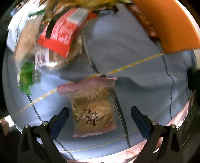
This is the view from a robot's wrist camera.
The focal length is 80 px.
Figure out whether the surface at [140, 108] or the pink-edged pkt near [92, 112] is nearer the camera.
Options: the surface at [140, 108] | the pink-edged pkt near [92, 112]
the pink-edged pkt near [92, 112]
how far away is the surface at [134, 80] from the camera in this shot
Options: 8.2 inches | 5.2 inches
5.2 inches
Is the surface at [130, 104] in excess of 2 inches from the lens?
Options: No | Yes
Yes
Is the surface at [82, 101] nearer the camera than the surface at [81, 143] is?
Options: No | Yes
Yes
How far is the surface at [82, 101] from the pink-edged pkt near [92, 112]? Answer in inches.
0.9 inches
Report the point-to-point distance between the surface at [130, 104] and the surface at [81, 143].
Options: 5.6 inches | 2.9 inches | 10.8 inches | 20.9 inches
5.6 inches
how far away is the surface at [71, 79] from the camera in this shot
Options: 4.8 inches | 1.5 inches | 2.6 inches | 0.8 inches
4.8 inches
